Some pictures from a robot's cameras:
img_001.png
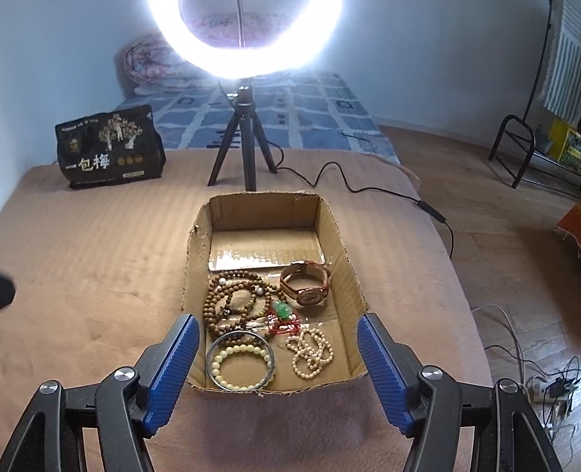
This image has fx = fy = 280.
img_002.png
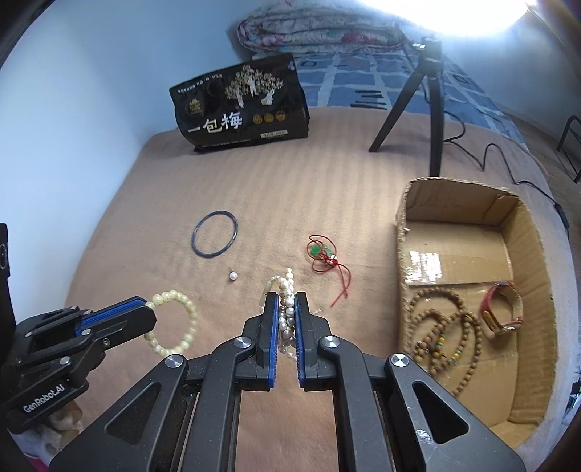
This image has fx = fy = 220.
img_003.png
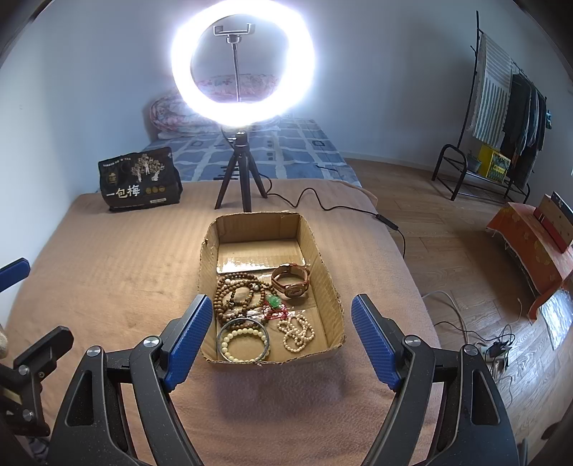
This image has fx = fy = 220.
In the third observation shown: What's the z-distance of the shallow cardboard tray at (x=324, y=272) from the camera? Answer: Approximately 31.5 cm.
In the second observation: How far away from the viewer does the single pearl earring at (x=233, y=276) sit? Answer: Close to 24.8 cm.
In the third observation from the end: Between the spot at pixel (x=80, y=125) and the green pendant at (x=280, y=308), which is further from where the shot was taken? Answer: I think the spot at pixel (x=80, y=125).
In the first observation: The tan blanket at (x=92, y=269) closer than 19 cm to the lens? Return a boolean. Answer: False
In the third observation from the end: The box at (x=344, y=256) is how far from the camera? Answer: Estimated at 32.4 cm.
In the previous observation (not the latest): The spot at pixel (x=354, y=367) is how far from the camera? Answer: It's 6.4 cm away.
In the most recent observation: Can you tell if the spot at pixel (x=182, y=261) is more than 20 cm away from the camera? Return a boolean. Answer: True
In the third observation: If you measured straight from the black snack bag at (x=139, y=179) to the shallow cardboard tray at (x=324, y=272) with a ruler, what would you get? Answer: Around 50.5 cm, point to point.
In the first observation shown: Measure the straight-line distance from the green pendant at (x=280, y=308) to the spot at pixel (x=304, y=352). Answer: It's about 5.9 cm.
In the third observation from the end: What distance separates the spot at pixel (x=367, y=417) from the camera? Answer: It's about 24.0 cm away.
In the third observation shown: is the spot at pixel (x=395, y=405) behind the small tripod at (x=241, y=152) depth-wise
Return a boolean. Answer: False
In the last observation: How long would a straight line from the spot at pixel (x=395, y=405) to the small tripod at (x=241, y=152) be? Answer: Best guess: 44.9 cm.
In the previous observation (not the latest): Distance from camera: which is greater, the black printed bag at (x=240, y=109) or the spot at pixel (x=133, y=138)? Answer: The spot at pixel (x=133, y=138) is further away.
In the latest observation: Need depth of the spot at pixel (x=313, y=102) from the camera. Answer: Somewhere near 139.5 cm.
